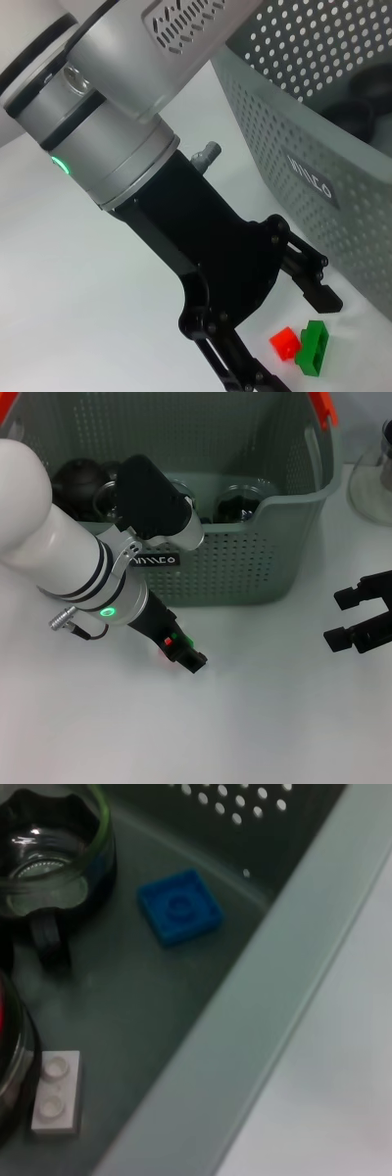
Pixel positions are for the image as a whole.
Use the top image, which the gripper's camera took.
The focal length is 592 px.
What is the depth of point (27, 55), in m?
0.231
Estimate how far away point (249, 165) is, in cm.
52.8
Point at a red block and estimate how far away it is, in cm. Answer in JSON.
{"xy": [283, 344], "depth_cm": 36.7}
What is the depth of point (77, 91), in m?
0.238
